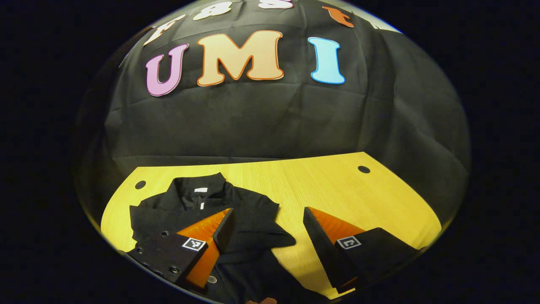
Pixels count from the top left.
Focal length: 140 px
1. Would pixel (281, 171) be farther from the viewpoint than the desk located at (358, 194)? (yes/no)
yes
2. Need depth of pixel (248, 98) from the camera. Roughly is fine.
46 cm
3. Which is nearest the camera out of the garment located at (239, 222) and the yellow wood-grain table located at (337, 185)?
the garment
